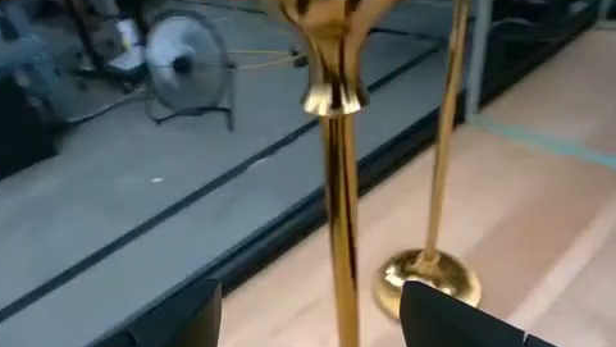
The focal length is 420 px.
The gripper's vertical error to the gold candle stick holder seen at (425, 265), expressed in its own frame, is 6.6 cm down.
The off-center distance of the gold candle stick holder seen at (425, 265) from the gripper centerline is 9.4 cm right.
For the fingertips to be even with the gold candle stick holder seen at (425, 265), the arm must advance 15.9 cm.
